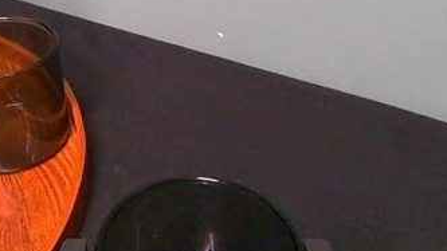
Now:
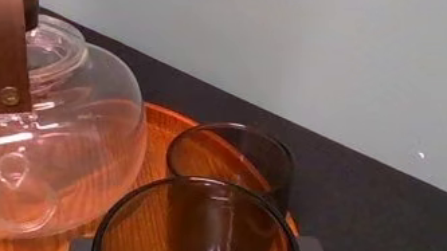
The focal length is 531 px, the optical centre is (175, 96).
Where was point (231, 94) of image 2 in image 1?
[47, 8]
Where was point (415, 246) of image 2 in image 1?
[204, 113]
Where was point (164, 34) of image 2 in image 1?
out of view
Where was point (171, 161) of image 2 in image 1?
out of view
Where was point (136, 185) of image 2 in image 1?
out of view
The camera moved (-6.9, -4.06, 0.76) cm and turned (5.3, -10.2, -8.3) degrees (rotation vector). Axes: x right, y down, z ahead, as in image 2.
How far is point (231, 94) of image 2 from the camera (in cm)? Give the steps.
In image 1: (47, 8)
Lens distortion: small
With the camera's turn undone = (47, 8) rotated by (-5.3, 10.2, 8.3) degrees = (154, 49)
Shift in x = 154 - 231 = -77 px
Pixels from centre = 154 - 175 = -21 px
Depth = (focal length × move right - pixels from centre × move ahead) / shift = (531 × (-6.9) - (-21) × 0.76) / (-77) = (-3663.9 - (-15.96)) / (-77) = -3647.94 / (-77) = 47.4 cm
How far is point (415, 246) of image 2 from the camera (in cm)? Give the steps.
In image 1: (204, 113)
Lens distortion: small
With the camera's turn undone = (204, 113) rotated by (-5.3, 10.2, 8.3) degrees = (295, 175)
Shift in x = 295 - 415 = -120 px
Pixels from centre = 295 - 175 = 120 px
Depth = (focal length × move right - pixels from centre × move ahead) / shift = (531 × (-6.9) - 120 × 0.76) / (-120) = (-3663.9 - 91.2) / (-120) = -3755.1 / (-120) = 31.3 cm
